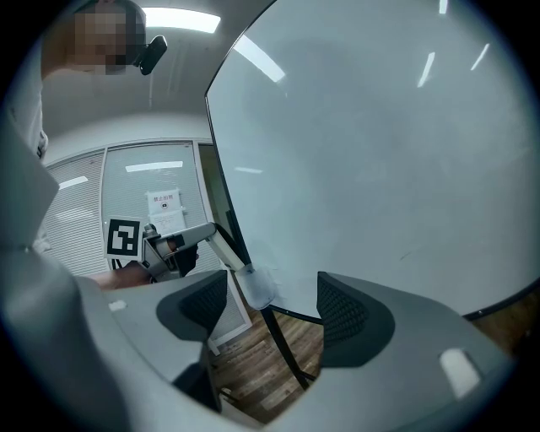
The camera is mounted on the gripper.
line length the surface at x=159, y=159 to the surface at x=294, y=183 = 163.6 cm
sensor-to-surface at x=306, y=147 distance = 18.3 cm
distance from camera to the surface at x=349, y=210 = 15.8 cm
